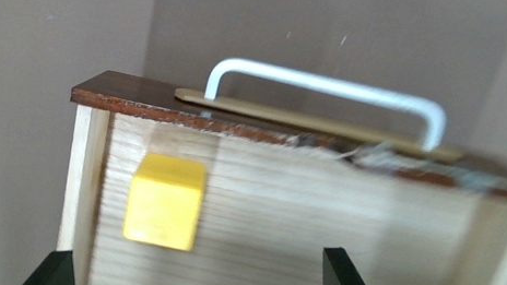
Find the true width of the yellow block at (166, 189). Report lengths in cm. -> 4.9 cm
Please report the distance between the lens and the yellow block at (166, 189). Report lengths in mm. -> 283 mm
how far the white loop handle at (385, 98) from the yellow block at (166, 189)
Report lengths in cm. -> 19.2 cm
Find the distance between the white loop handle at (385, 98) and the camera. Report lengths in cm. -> 34.6 cm
